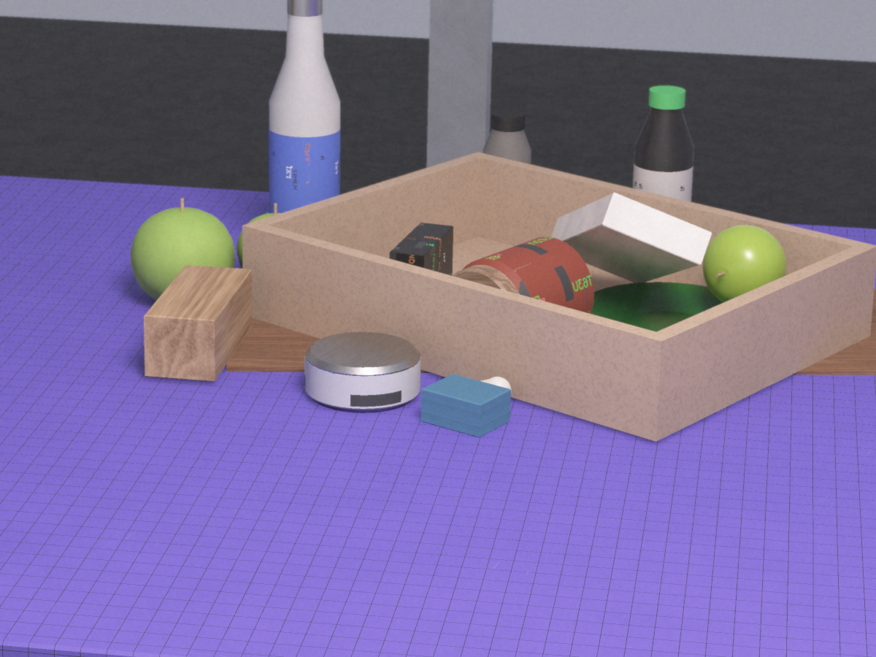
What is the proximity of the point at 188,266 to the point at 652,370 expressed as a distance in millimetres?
411

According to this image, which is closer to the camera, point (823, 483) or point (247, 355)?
point (823, 483)

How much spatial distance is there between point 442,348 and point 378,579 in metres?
0.36

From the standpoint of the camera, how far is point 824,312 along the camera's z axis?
189.1 cm

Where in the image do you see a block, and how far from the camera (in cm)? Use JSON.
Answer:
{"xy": [466, 405], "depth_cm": 174.3}

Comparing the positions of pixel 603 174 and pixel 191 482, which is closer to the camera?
pixel 191 482

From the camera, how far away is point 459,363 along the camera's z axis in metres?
1.84

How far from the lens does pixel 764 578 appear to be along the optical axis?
153.5cm

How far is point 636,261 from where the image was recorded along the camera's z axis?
1.94 metres

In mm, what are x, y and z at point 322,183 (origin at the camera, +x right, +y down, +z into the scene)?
(-98, -122, 2081)

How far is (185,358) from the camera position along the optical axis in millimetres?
1828

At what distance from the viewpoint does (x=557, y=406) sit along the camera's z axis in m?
1.79

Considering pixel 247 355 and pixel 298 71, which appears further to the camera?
pixel 298 71

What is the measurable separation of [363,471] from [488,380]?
158 millimetres

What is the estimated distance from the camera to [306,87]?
80.90 inches

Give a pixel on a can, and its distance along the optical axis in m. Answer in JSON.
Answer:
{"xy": [362, 372], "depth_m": 1.772}

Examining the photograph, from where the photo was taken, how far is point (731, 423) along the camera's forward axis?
1.78 metres

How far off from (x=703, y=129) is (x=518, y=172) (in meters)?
3.65

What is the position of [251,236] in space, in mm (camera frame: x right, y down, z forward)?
(-147, -73, 1946)
